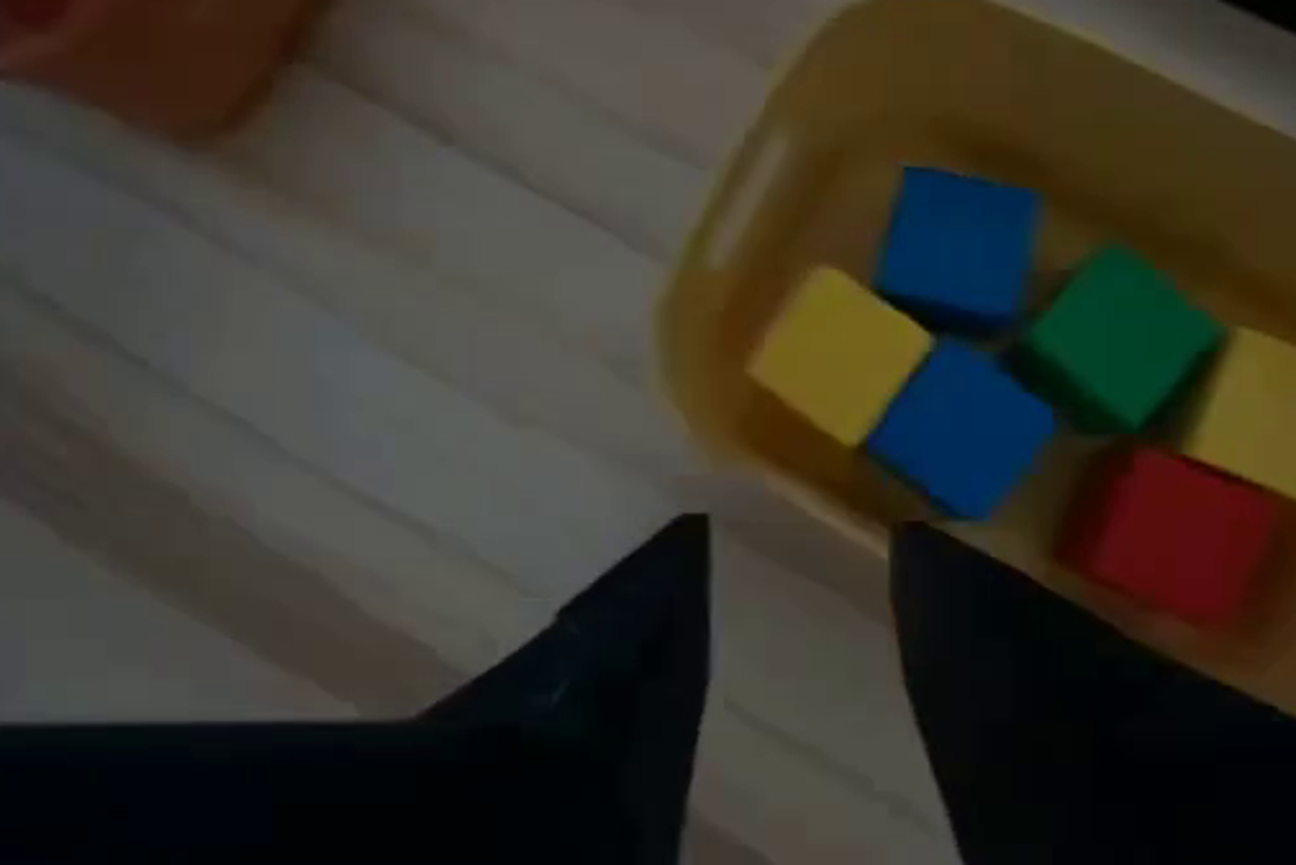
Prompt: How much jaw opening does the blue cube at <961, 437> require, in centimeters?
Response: 3.1 cm

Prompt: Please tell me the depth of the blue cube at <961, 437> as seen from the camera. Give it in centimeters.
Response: 17.9 cm

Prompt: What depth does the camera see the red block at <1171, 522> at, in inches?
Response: 6.8 in

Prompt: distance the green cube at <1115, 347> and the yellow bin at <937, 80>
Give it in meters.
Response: 0.069 m

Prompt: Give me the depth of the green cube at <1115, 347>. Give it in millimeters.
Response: 179 mm

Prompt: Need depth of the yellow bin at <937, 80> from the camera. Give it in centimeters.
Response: 18.1 cm

